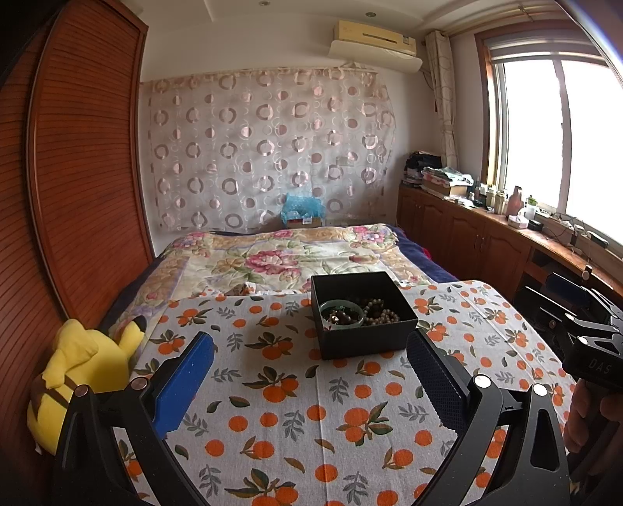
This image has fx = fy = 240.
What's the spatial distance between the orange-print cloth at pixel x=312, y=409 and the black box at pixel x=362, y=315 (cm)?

16

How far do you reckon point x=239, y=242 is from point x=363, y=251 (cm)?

73

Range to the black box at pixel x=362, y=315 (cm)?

34

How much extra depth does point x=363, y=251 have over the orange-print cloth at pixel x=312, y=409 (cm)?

107

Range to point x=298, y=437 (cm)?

20

